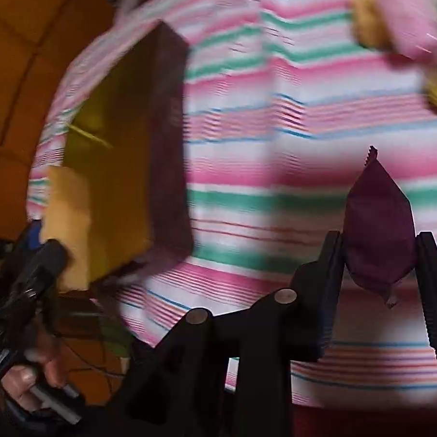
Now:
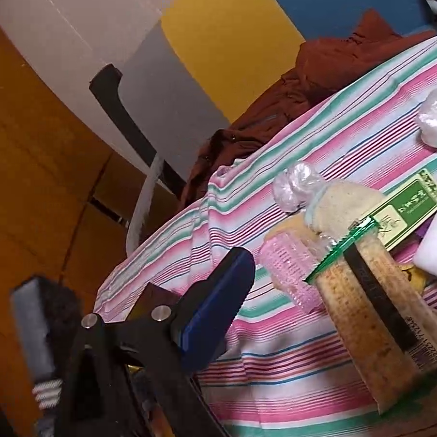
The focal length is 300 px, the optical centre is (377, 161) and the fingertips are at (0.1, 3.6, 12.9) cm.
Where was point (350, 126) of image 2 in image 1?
out of view
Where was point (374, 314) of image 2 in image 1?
out of view
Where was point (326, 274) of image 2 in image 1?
out of view
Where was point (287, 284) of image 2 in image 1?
[397, 14]
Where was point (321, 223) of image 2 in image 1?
out of view
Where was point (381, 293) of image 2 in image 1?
out of view
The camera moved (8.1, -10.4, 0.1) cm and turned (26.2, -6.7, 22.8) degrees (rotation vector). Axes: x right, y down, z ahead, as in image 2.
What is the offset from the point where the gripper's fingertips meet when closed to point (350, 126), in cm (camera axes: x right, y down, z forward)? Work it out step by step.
Same point in image 1: out of view, so can't triangulate
Depth by eye: about 36.6 cm
Right of the camera = (x - centre x) * depth / focal length = (350 - 377) * 36.6 / 300 = -3.3 cm
Down from the camera = (y - centre y) * depth / focal length = (126 - 161) * 36.6 / 300 = -4.3 cm
From the fingertips = (right, down, depth) - fingertips = (-3.3, -4.3, 36.6) - (0.1, 3.6, 12.9) = (-3.4, -7.9, 23.7) cm
Is that point where the fingertips would close? no
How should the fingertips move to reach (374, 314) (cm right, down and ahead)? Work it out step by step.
Same point in image 1: out of view, so can't triangulate
Depth by eye: about 14.4 cm
Right of the camera: about -0.2 cm
Down from the camera: about 8.1 cm
From the fingertips = (right, down, depth) - fingertips = (-0.2, 8.1, 14.4) - (0.1, 3.6, 12.9) = (-0.3, 4.5, 1.5) cm
Is that point where the fingertips would close? no
